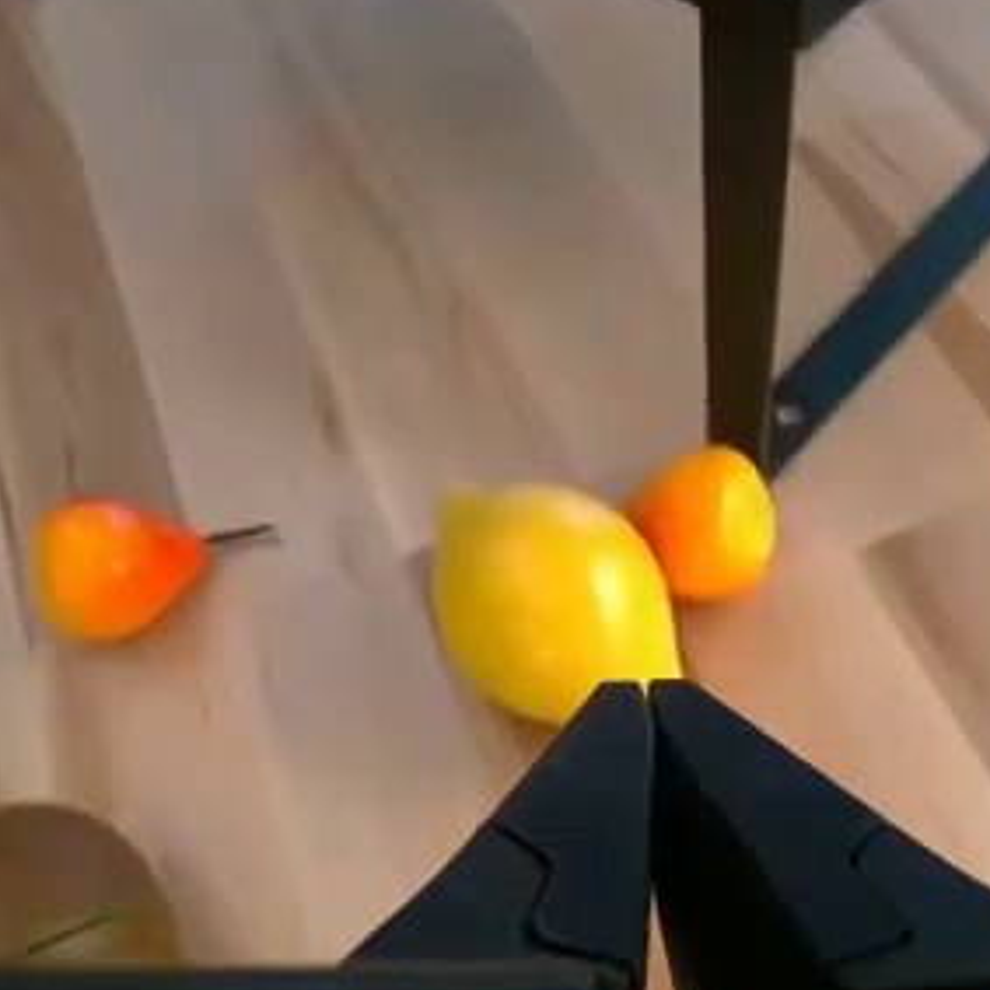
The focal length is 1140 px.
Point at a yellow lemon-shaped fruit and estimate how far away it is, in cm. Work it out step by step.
Location: (550, 596)
Endpoints: (438, 624), (661, 579)
Size in the image = sqrt((661 - 438)^2 + (624 - 579)^2) = 227 px
True size ≈ 4.5 cm
Depth = focal length * true size / size in the image = 1140 * 4.5 / 227 = 22.6 cm
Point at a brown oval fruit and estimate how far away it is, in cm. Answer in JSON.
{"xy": [29, 890], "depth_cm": 19.6}
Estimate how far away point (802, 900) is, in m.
0.064
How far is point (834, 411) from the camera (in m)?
0.260
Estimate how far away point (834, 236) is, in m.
0.285
